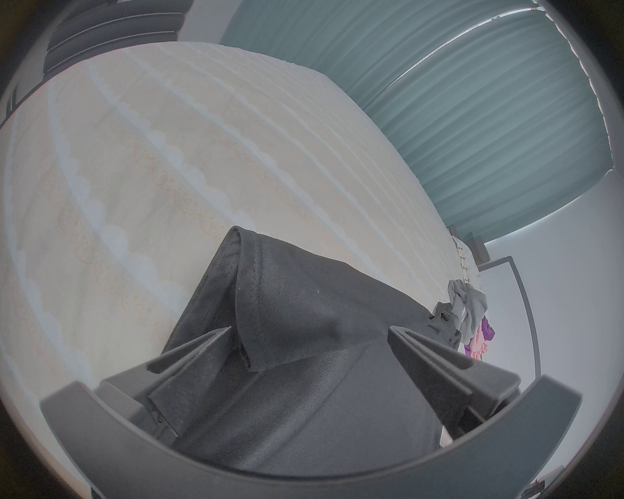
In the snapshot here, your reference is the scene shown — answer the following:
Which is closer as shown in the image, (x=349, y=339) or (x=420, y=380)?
(x=420, y=380)

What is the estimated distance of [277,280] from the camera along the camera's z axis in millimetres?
115

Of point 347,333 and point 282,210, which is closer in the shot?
point 347,333

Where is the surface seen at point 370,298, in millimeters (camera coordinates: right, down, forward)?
(68, 58, 188)

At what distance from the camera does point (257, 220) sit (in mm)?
144

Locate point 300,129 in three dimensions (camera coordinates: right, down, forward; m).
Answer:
(-0.020, -0.203, 0.249)

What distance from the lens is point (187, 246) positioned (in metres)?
0.10

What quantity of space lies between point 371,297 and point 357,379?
0.304 ft

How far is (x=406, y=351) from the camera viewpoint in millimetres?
69

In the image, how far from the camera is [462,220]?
1.29 metres

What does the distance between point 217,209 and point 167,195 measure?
42 millimetres

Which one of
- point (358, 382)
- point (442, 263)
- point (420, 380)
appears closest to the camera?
point (420, 380)

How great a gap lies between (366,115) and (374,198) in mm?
870

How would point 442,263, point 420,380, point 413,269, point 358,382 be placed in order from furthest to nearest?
1. point 442,263
2. point 413,269
3. point 358,382
4. point 420,380

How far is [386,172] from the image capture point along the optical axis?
465mm

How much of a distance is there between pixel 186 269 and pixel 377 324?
19.3cm

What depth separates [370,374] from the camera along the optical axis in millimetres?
149

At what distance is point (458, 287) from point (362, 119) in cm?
83.2

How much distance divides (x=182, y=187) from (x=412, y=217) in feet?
1.77

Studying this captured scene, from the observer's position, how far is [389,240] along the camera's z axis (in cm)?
29.2

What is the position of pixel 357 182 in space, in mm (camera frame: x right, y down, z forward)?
(86, -126, 299)

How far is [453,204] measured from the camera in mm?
1231

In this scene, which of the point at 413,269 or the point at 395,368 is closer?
the point at 395,368
